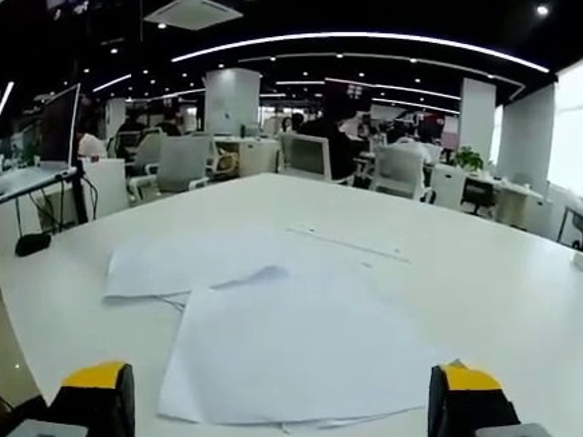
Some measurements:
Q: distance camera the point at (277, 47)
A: It's 196.0 in away.
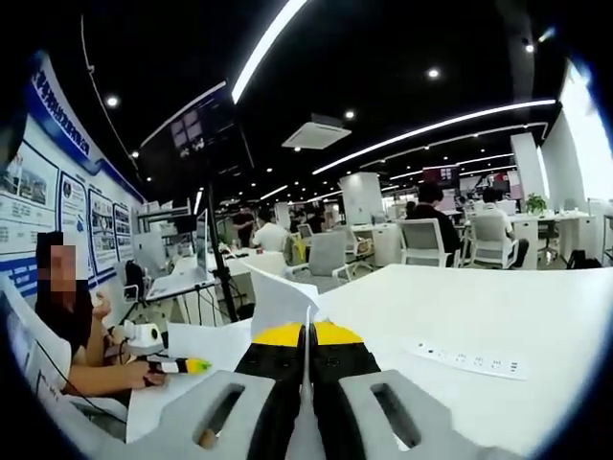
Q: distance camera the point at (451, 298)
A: It's 19.5 in away.
